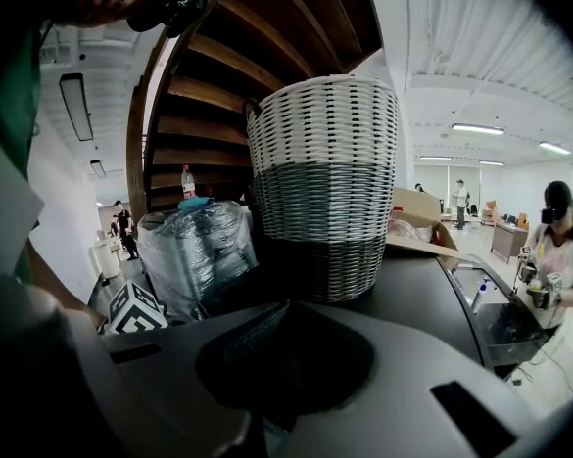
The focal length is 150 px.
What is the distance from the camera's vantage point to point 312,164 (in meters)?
0.24

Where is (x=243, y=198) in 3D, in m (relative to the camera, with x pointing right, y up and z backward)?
(-0.663, 0.475, -2.209)

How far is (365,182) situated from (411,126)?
4019mm

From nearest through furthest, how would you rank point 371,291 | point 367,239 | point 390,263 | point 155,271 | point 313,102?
point 313,102, point 367,239, point 371,291, point 390,263, point 155,271

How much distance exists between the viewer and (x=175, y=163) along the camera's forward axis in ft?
3.41

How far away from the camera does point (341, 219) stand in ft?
0.84

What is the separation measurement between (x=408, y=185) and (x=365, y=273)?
4.611ft

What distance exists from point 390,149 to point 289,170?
185 mm

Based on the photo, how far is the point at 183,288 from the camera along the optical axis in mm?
594

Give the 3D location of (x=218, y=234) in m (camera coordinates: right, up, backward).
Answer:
(-0.328, -0.026, -0.685)

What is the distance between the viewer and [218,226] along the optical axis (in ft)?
2.25

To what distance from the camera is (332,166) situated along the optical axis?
8.95 inches

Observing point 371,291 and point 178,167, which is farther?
point 178,167

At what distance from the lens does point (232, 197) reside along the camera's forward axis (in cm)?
204.0

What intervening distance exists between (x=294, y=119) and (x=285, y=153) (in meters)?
0.06

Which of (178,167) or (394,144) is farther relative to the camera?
(178,167)

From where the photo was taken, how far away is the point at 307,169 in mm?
244

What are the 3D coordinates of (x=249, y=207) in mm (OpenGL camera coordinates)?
(-379, 215, -1479)

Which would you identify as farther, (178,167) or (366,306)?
(178,167)

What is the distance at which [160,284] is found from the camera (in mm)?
623

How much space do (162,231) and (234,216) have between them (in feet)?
1.19

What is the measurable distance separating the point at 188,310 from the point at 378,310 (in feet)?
2.62

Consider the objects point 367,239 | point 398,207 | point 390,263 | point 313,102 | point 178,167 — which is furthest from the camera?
point 178,167
